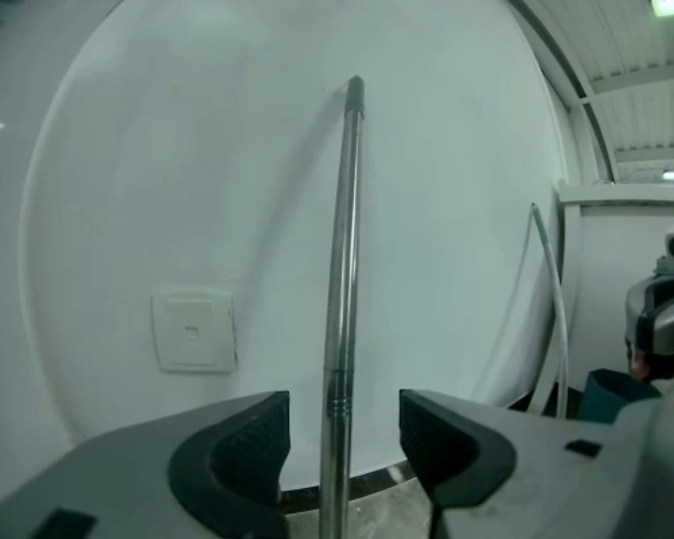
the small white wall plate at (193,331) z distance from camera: 19 centimeters
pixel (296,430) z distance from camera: 23 centimeters
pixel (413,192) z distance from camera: 26 centimeters
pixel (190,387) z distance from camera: 19 centimeters
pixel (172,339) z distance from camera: 18 centimeters
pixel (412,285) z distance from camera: 27 centimeters
